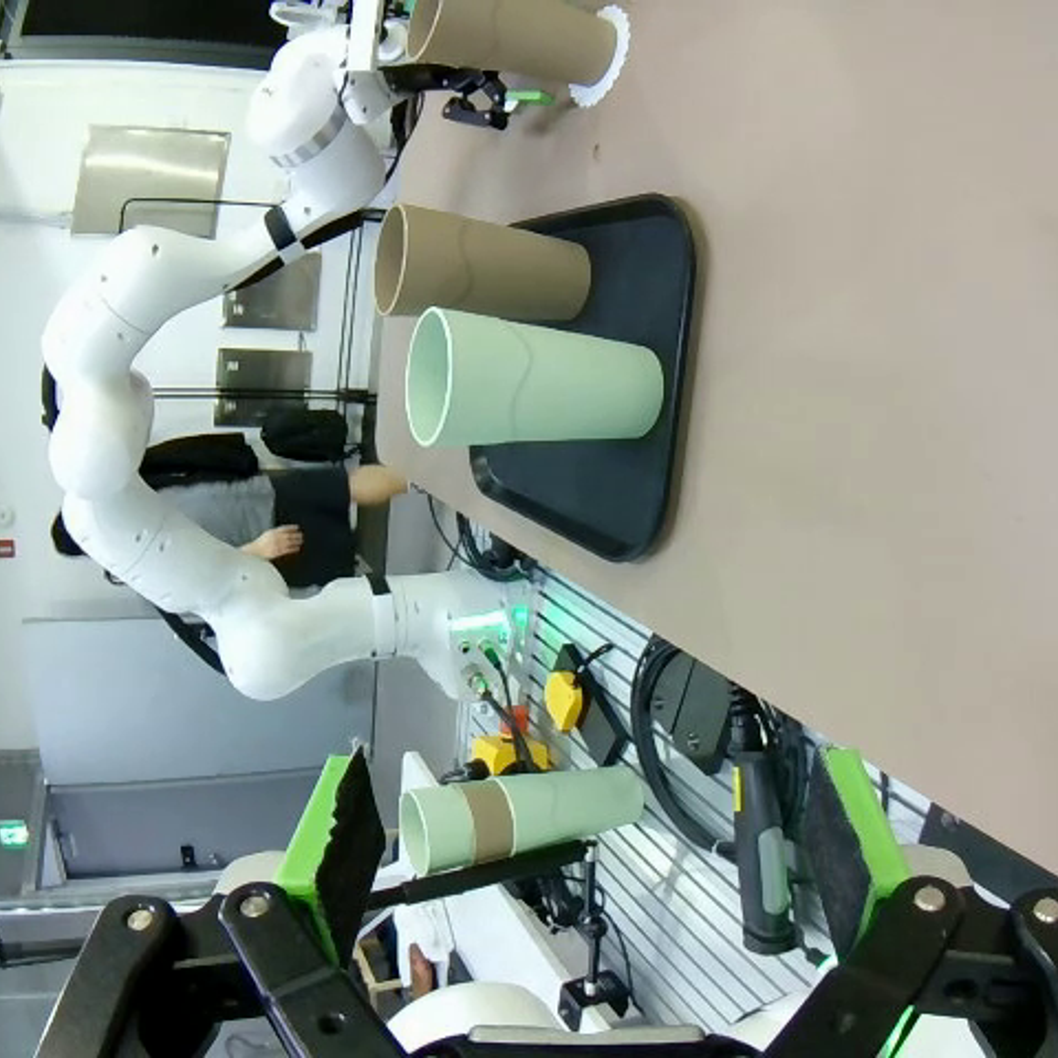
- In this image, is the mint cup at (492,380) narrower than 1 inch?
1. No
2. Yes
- 1.
